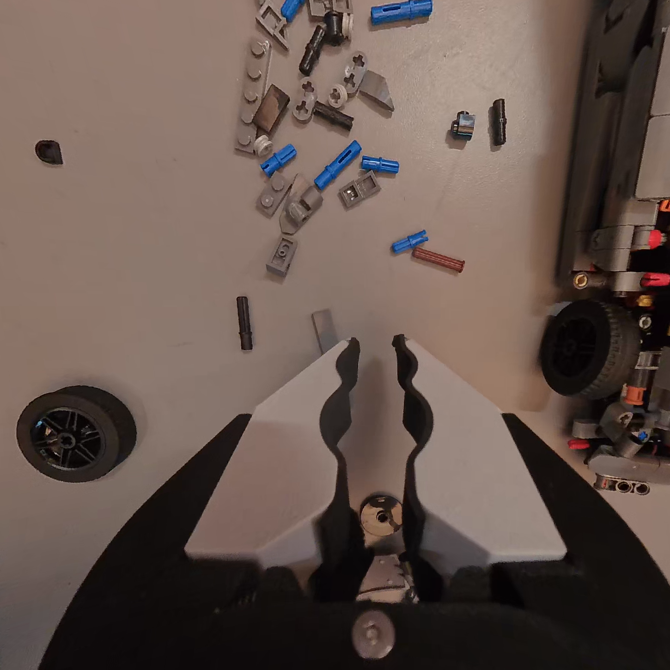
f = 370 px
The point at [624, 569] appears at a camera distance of 2 in.
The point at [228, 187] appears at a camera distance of 7 in.
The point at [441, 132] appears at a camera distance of 7 in.
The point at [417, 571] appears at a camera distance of 7 in.
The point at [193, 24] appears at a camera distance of 7 in.
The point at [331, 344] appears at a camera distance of 7 in.
